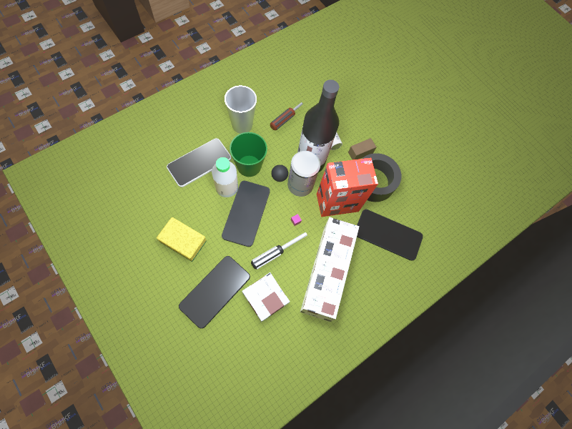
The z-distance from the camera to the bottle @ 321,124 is 82cm.
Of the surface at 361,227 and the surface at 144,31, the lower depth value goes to the surface at 361,227.
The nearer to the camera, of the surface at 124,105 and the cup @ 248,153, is the cup @ 248,153.
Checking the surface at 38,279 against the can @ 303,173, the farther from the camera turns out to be the surface at 38,279.
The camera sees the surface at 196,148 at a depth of 101cm.
